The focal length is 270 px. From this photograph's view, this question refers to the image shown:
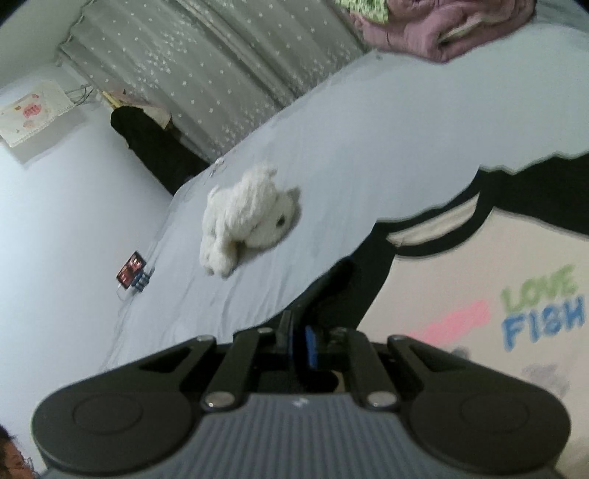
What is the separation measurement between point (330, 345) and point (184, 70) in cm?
251.8

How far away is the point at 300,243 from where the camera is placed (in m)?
0.446

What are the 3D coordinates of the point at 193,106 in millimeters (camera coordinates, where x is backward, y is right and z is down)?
(-2026, -941, -1292)

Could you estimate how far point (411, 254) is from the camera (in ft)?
0.928

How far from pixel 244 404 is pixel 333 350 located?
0.140 feet

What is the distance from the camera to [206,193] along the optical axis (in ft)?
3.711

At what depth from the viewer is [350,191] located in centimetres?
44.3

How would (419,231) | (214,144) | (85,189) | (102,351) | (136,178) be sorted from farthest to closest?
(214,144) → (136,178) → (85,189) → (102,351) → (419,231)

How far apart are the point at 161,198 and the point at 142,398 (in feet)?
8.171

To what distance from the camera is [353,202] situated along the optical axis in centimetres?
42.0

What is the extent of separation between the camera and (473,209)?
10.01 inches

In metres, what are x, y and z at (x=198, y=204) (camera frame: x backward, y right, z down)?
(-1.110, -0.442, -0.211)

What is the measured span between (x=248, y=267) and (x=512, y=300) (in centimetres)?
42.7

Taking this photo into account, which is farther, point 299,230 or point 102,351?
point 102,351

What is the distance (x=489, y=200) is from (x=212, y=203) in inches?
21.71

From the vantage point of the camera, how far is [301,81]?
189.9cm

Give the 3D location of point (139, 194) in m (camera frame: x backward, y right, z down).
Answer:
(-1.980, -1.355, -0.495)

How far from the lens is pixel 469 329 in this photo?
19.7cm

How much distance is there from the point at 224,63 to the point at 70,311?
2.126 m

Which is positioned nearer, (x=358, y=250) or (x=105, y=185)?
(x=358, y=250)

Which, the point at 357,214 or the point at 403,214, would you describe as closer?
the point at 403,214

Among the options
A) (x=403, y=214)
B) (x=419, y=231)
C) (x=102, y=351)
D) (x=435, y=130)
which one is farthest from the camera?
(x=102, y=351)

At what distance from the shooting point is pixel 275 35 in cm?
164.1
